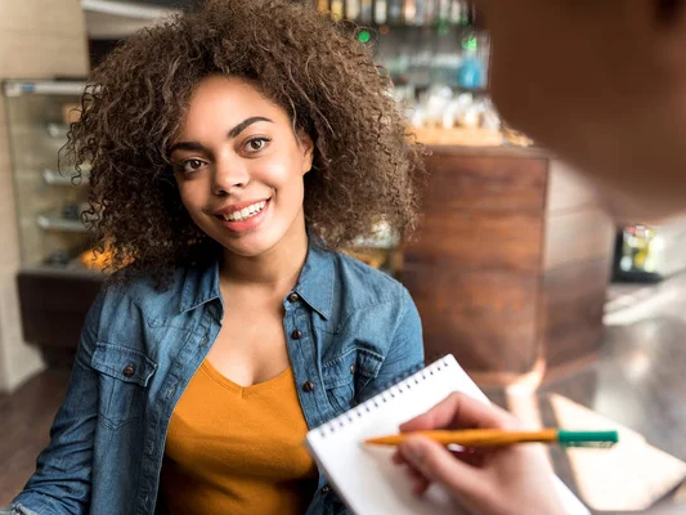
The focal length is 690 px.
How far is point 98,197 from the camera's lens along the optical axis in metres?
1.37

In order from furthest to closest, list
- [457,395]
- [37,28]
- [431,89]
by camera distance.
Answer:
[431,89] → [37,28] → [457,395]

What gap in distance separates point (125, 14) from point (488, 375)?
2.81m

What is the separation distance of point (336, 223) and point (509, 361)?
215 centimetres

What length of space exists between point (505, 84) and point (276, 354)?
0.92m

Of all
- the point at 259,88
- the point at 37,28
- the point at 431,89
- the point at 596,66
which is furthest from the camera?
the point at 431,89

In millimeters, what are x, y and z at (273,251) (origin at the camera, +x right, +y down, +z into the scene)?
(-125, -10, 1239)

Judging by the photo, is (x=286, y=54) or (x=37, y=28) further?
(x=37, y=28)

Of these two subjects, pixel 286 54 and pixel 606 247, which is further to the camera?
pixel 606 247

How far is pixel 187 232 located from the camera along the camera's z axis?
1.38 meters

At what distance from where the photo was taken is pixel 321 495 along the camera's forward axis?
1145 millimetres

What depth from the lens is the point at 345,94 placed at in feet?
4.14

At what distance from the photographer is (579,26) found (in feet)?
1.01

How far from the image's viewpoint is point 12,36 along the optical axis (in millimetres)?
3248

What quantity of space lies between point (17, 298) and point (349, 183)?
8.65ft

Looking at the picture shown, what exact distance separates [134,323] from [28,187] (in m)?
2.46

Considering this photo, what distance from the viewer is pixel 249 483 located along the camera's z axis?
1160mm

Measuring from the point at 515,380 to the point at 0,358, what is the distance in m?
2.50

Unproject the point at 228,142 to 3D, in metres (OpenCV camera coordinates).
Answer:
(-0.19, -0.19, 1.12)

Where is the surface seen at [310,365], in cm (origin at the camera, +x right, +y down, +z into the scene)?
(-6, 19, 118)

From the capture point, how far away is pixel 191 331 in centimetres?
123

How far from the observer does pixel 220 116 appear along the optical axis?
44.3 inches

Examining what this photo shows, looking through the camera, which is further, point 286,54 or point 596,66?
point 286,54
